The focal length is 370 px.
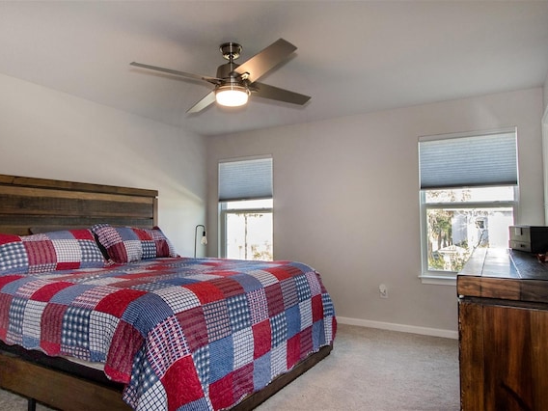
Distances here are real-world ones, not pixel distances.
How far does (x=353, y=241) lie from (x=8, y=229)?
3.21m

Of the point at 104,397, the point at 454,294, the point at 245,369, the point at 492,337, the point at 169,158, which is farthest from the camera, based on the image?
the point at 169,158

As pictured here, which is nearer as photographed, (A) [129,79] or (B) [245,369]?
(B) [245,369]

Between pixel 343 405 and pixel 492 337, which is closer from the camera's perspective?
pixel 492 337

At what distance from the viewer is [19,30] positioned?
233cm

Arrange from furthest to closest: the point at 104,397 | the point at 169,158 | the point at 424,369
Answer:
1. the point at 169,158
2. the point at 424,369
3. the point at 104,397

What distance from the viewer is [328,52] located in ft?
8.73

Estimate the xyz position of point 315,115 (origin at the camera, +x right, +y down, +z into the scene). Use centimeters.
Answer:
(47, -101, 421)

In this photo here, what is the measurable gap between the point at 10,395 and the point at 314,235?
3.09 m

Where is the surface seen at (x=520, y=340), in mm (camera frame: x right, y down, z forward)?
(635, 347, 975)

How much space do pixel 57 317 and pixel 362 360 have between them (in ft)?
7.34

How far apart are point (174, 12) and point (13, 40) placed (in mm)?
1204

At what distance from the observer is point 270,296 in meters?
2.41

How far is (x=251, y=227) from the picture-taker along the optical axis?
4914 millimetres

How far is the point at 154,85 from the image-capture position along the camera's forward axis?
3.29 m

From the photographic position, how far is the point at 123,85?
10.7 feet

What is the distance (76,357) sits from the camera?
183 centimetres

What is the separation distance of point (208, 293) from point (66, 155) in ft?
7.69

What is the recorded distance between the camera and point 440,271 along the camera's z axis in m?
3.78

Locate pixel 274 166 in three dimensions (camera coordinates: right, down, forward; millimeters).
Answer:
(4, -490, 4704)

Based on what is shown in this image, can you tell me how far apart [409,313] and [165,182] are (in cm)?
308

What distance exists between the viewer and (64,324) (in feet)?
6.10

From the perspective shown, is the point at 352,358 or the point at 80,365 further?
the point at 352,358
